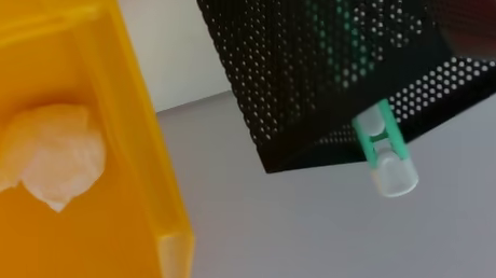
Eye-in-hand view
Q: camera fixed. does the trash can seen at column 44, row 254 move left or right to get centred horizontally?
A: right
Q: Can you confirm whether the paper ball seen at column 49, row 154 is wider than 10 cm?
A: no
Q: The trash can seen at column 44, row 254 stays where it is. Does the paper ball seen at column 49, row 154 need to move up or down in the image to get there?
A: down
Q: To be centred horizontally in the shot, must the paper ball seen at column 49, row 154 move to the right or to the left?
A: right
